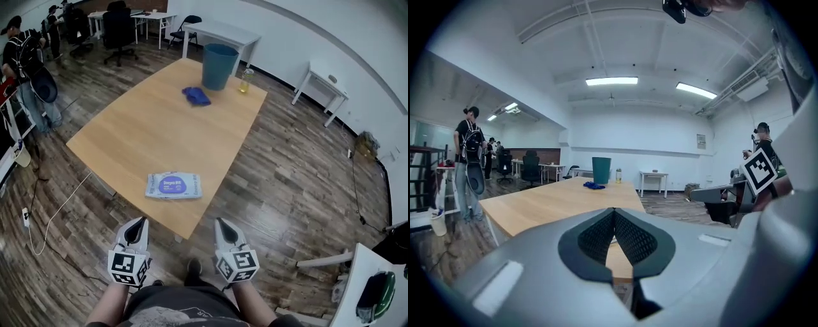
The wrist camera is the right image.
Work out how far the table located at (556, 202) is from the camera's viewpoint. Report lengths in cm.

Maybe 45.6 cm.

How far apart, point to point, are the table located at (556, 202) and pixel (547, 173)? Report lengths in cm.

I get 381.3 cm.

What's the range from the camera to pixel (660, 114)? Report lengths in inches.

Roughly 123.5 in from the viewpoint.

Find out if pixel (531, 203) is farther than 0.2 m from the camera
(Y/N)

Y

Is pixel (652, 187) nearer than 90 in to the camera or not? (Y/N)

N

